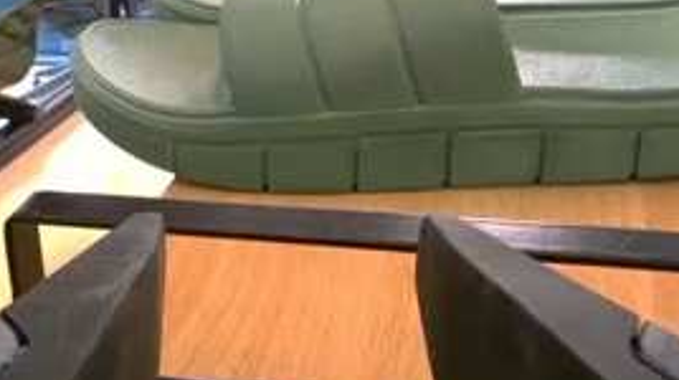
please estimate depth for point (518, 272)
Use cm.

9.1 cm

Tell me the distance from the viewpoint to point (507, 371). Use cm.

8.5 cm

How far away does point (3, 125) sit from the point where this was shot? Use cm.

63.1 cm

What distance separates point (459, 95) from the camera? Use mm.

250 mm

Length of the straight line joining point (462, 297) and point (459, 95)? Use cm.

16.3 cm

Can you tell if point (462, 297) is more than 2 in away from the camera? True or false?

true

